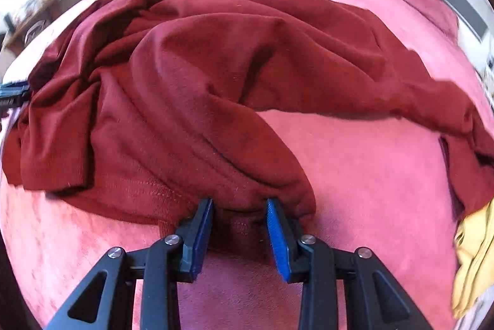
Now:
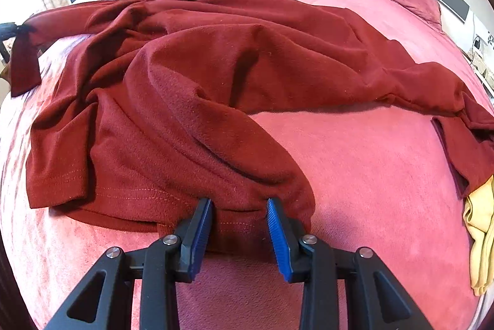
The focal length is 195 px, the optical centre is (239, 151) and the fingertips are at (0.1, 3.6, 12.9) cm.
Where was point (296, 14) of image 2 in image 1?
[315, 10]
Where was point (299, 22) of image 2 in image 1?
[318, 19]
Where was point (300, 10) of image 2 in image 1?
[320, 5]
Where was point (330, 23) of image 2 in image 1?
[349, 24]
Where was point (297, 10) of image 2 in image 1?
[317, 6]
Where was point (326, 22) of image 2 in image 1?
[345, 22]
